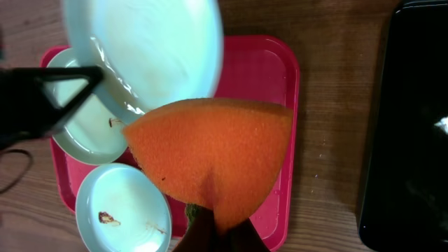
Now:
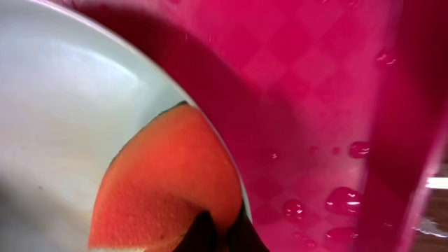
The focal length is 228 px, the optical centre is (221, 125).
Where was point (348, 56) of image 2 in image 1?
[277, 91]
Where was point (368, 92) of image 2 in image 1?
[284, 102]
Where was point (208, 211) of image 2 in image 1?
on the gripper
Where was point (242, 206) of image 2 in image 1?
on the gripper
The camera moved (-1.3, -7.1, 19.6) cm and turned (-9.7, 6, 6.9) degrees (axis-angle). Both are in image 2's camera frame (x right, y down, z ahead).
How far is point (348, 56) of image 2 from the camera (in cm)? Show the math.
In image 1: (277, 91)
Lens distortion: small
With the camera's turn undone = (277, 91) rotated by (9.7, -6, -6.9) degrees = (247, 46)
Disparity in x = 247 − 348 = -101 px
Pixels from centre = 247 − 221 = 26 px
Depth = (focal length × move right − pixels from centre × move ahead) / disparity = (228 × (-1.3) − 26 × 19.6) / (-101) = (-296.4 − 509.6) / (-101) = -806 / (-101) = 8.0 cm
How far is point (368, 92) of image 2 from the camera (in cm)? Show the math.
In image 1: (284, 102)
Lens distortion: small
With the camera's turn undone = (284, 102) rotated by (9.7, -6, -6.9) degrees = (255, 57)
Disparity in x = 255 − 368 = -113 px
Pixels from centre = 255 − 221 = 34 px
Depth = (focal length × move right − pixels from centre × move ahead) / disparity = (228 × (-1.3) − 34 × 19.6) / (-113) = (-296.4 − 666.4) / (-113) = -962.8 / (-113) = 8.5 cm
